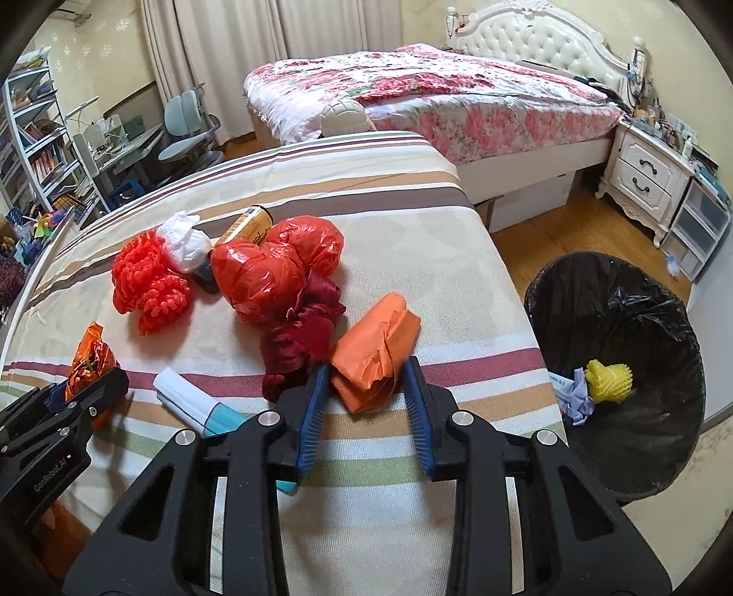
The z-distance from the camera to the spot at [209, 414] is 10.8 cm.
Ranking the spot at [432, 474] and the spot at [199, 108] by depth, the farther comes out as the spot at [199, 108].
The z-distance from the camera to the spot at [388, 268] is 16.7 cm.
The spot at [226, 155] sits 211.5 cm from the camera.
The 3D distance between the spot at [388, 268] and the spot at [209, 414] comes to 12.6 cm.
